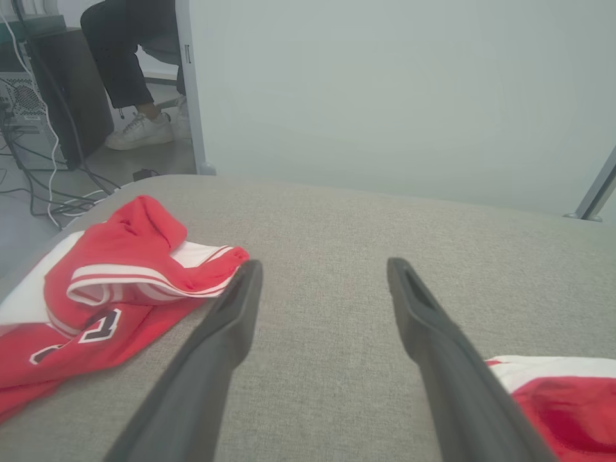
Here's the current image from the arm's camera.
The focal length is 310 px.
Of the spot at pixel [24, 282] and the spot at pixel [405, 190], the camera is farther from the spot at pixel [405, 190].
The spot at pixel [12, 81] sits 109.2 centimetres from the camera.
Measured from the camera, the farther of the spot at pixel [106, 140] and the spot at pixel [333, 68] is the spot at pixel [106, 140].
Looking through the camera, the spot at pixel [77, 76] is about 131.1 centimetres away.
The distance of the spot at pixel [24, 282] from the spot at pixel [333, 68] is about 63.3 centimetres.
